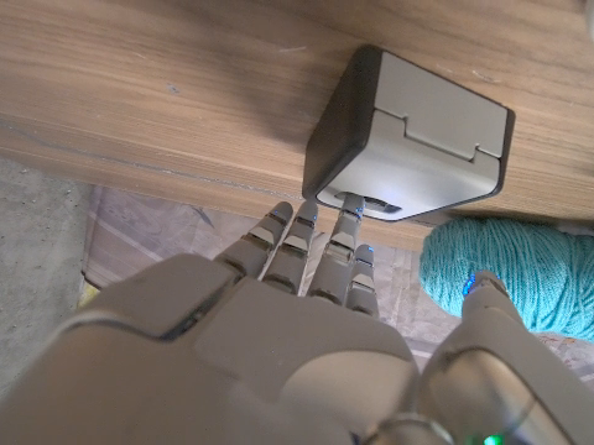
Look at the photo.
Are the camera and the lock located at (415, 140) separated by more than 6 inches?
no

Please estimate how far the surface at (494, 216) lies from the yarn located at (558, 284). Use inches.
3.3 inches

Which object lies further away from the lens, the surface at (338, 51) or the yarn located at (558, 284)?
the yarn located at (558, 284)

